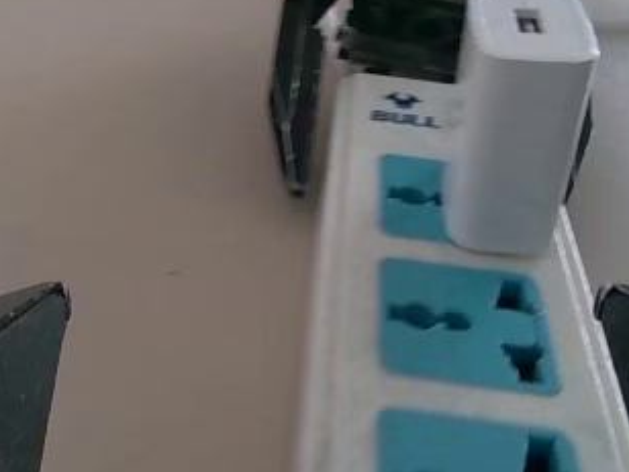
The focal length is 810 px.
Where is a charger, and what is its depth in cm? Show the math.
Pixel: (529, 52)
Edges: (459, 112), (581, 128)
Size in pixels = sqrt((581 - 459)^2 + (128 - 112)^2) = 123 px
Real size ≈ 2.3 cm
Distance from the camera = focal length * real size / size in pixels = 810 * 2.3 / 123 = 15.1 cm
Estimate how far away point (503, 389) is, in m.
0.146
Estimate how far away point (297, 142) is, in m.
0.240
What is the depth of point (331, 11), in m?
0.285
